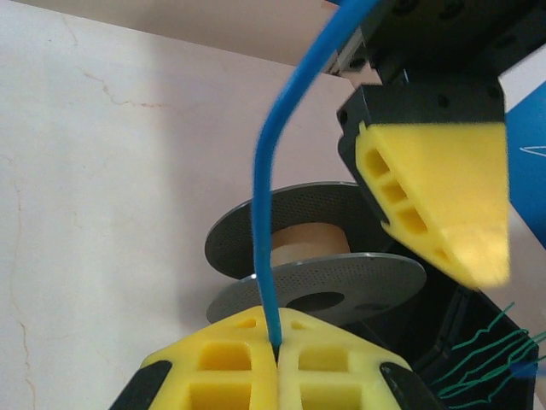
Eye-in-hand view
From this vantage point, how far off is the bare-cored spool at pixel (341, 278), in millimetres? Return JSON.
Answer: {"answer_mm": 259}
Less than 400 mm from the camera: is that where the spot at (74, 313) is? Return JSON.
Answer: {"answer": true}
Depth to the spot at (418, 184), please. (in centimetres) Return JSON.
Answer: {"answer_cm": 10.9}
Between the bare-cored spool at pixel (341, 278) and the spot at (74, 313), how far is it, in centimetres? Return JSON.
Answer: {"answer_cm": 25.2}
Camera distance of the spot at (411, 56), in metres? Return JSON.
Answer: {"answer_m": 0.112}
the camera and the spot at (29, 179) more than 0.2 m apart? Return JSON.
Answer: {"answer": true}
